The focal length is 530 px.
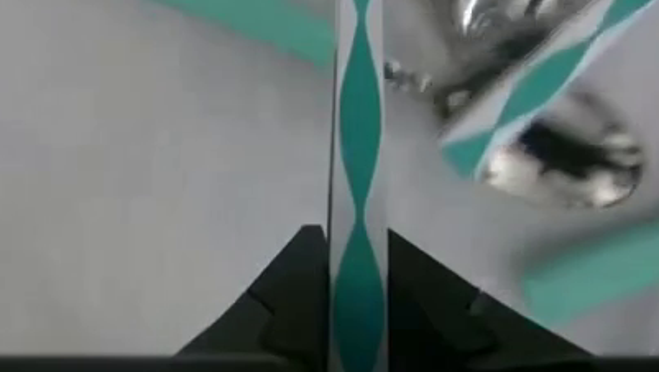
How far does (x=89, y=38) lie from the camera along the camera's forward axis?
157 millimetres

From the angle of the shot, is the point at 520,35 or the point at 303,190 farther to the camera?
the point at 303,190

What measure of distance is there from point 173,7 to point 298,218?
0.076 metres

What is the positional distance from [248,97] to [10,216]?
0.318ft

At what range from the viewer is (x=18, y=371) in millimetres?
34

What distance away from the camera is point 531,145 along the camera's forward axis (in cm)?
14.9

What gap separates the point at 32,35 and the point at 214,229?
0.085 meters

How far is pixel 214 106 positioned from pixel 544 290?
117 millimetres

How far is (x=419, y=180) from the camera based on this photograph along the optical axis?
0.546 feet

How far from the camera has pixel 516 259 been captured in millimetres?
178

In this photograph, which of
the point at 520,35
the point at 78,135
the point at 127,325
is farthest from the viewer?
the point at 127,325

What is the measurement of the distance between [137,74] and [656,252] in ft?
0.546

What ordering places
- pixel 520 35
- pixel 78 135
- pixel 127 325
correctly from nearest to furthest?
1. pixel 520 35
2. pixel 78 135
3. pixel 127 325

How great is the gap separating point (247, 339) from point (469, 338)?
26mm

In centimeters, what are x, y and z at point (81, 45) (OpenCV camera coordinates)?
(-7.8, -4.4, 15.8)

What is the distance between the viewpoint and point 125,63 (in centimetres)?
16.0

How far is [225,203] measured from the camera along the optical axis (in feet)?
0.574

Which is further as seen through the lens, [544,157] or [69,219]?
[69,219]

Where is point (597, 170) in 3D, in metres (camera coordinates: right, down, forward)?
(0.071, -0.004, 0.147)

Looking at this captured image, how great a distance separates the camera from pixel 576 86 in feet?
0.519

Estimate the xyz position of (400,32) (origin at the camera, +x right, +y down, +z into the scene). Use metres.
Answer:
(0.020, -0.045, 0.154)

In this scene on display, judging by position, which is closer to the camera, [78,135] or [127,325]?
[78,135]

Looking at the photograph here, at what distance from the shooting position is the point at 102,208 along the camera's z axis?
177mm
